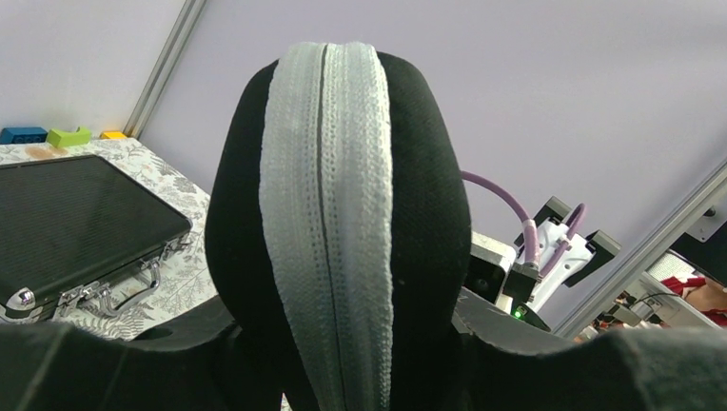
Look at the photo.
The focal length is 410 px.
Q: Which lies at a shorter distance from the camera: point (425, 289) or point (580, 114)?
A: Point (425, 289).
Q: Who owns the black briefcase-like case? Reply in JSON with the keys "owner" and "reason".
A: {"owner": null, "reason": "I can't tell who owns it from the photo."}
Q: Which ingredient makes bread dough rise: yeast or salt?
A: Yeast
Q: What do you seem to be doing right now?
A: I seem to be gripping a black fabric item with a white zip, perhaps to move it somewhere.
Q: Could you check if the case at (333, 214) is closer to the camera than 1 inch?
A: No.
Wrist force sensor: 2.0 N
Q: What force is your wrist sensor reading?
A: 2.0 N
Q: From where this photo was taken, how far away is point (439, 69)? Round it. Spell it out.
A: Thirty-two inches.
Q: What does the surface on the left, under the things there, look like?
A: It is a white surface with a grey leafy or floral pattern.
